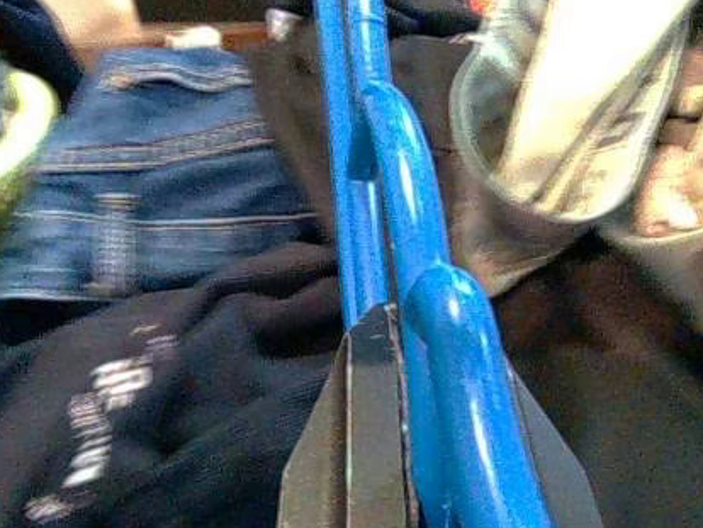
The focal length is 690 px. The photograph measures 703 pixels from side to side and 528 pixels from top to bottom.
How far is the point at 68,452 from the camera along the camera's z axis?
19.9cm

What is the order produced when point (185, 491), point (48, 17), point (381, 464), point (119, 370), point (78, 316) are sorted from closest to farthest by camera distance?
point (381, 464)
point (185, 491)
point (119, 370)
point (78, 316)
point (48, 17)

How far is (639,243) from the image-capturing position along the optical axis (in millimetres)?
173

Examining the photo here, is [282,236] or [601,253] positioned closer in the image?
[601,253]

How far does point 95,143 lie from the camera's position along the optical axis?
302mm

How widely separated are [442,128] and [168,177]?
127 millimetres

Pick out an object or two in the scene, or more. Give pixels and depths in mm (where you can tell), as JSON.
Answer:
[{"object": "beige garment", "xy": [698, 170], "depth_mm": 179}, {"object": "blue hanger", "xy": [401, 257]}]

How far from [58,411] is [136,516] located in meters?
0.060

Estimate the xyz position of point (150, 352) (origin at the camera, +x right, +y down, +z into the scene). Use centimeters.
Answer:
(-5.9, 2.6, 20.3)

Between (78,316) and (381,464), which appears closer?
(381,464)

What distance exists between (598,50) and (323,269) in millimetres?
111

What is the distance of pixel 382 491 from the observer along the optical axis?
70 mm

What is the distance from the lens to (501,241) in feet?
0.615

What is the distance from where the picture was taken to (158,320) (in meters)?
0.213

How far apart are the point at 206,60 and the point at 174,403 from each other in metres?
0.180

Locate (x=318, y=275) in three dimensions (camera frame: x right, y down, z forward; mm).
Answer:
(-11, 3, 232)

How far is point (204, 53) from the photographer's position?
0.313 meters

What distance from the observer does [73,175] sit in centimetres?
29.9
